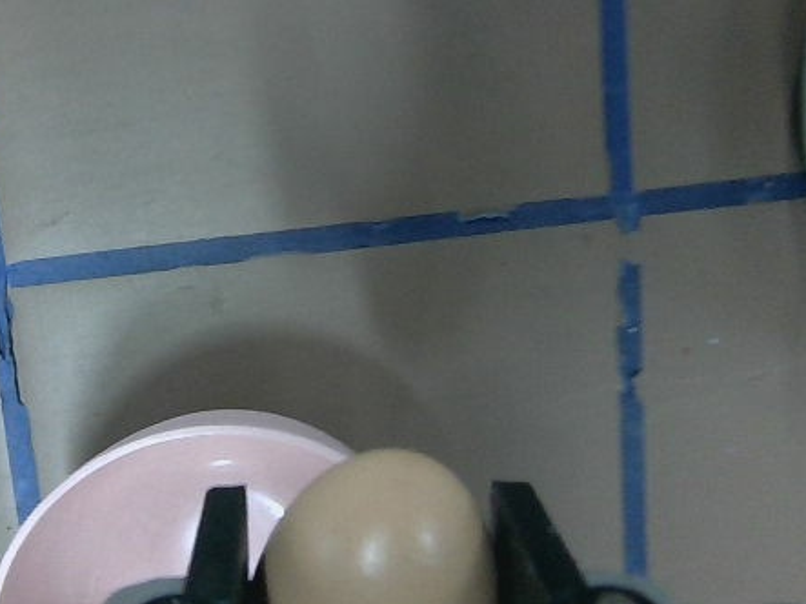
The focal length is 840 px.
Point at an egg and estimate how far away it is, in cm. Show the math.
Location: (379, 568)
Opposite edges: (264, 558), (492, 558)
Size in pixels = 492 - 264 = 228 px
Physical size: about 3.9 cm
Depth = focal length * physical size / size in pixels = 840 * 3.9 / 228 = 14.4 cm
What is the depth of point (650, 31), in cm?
31.0
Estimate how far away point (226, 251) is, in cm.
31.8
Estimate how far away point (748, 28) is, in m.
0.311
